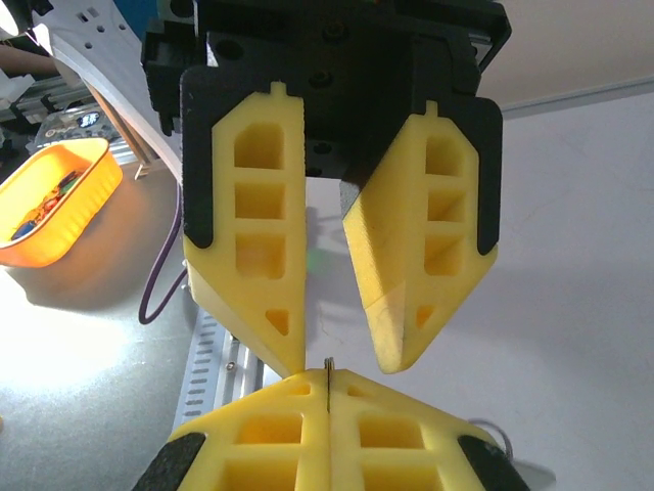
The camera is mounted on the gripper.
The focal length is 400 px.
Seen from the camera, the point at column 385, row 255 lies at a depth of 10.7 centimetres.
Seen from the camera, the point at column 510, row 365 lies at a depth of 35.4 centimetres.
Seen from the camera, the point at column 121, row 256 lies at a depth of 56.6 centimetres.
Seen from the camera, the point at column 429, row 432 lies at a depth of 6.5 centimetres.
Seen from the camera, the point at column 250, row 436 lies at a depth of 7.1 centimetres.
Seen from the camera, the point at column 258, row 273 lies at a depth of 9.0 centimetres.
